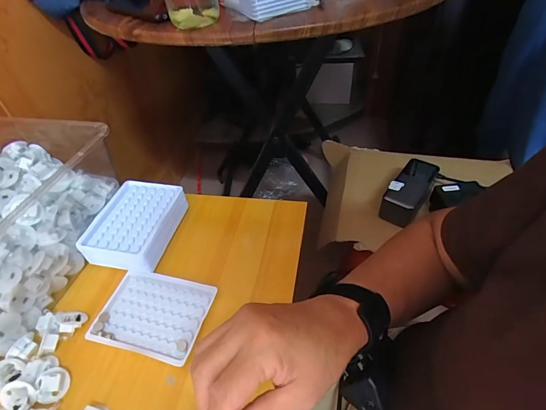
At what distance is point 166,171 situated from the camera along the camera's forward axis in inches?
47.66

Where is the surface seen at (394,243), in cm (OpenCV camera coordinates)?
(13.9, 4.3, 37.1)

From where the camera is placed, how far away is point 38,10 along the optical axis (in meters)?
0.66

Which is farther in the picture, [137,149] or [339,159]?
[137,149]

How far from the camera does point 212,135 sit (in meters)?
1.39

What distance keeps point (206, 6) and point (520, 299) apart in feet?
1.66

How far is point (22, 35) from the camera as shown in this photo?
2.067 feet

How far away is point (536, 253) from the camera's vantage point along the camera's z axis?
206 mm

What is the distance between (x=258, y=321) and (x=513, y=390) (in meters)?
0.15

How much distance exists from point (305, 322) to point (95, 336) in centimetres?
27.6

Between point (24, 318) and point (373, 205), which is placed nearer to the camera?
point (24, 318)

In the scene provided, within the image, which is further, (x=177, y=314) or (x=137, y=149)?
(x=137, y=149)

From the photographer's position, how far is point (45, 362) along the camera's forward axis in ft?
1.16

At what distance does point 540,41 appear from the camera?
1.848ft

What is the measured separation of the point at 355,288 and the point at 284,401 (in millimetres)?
114

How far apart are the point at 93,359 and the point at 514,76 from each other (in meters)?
0.84

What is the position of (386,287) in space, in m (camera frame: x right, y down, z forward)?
(0.104, 0.076, 0.300)

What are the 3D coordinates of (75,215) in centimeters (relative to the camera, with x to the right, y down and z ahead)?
(-27.5, 1.5, 45.4)

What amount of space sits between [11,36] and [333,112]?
47.68 inches

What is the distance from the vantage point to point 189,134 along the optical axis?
1362mm

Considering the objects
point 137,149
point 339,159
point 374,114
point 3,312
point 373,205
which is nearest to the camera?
point 3,312

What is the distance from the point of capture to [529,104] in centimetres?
65.3

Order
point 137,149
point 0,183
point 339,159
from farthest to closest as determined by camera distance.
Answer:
point 137,149 > point 339,159 > point 0,183
